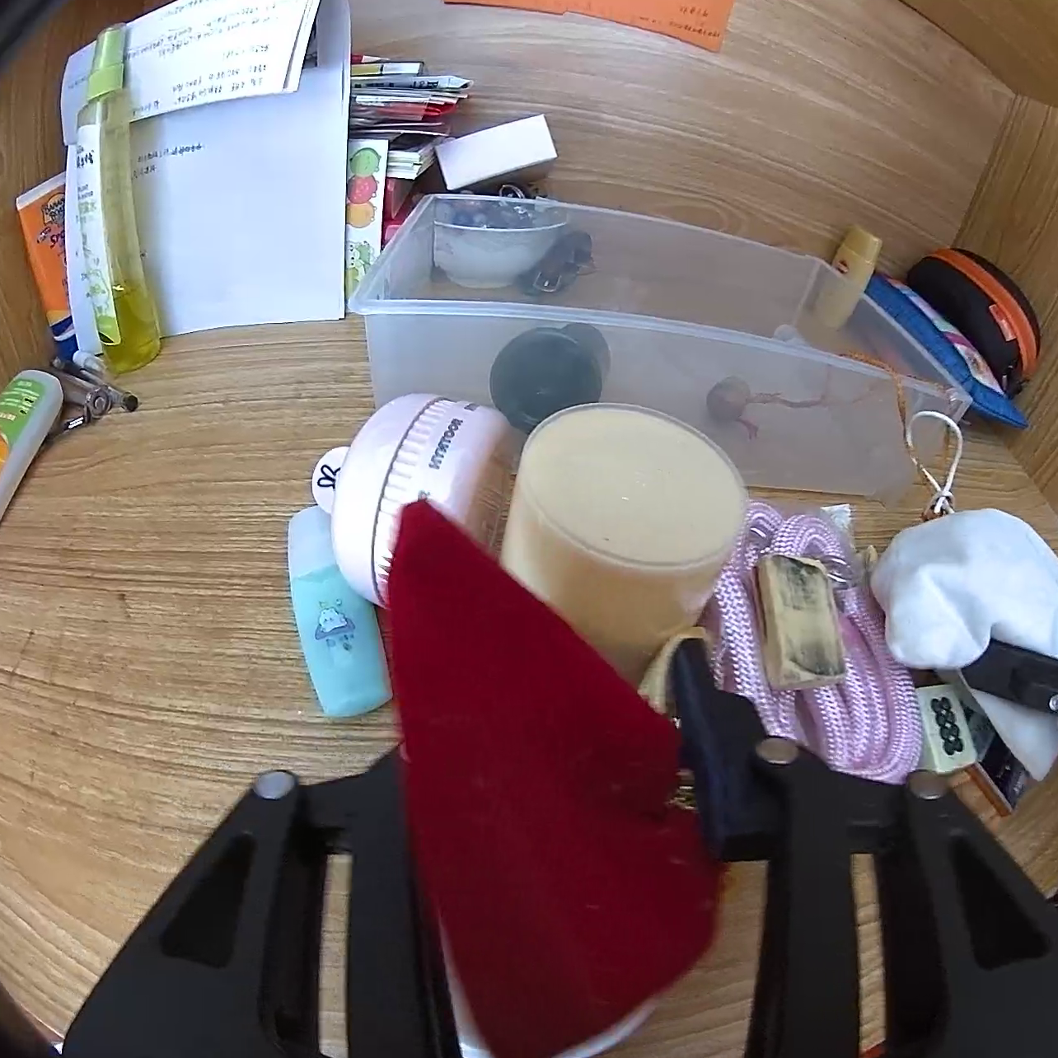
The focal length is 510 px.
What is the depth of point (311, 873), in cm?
5.3
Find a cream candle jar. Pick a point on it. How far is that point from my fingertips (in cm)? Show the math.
Where the fingertips would meet: at (602, 660), depth ≈ 13.1 cm
Cream candle jar: at (628, 522), depth ≈ 10.4 cm
Ahead = object depth - fingertip depth = 10.4 - 13.1 = -2.7 cm
Right of the fingertips ≈ 0.5 cm
Down from the fingertips ≈ -3.6 cm
Straight-line distance = √(ahead² + right² + down²) = √((-2.7)² + 0.5² + (-3.6)²) = 4.5 cm
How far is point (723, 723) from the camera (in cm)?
8.8
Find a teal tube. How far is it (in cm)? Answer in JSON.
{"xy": [335, 629], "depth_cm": 12.6}
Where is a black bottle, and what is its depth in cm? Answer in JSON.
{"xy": [550, 374], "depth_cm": 16.3}
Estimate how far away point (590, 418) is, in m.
0.125
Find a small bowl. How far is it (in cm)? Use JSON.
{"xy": [492, 246], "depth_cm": 26.6}
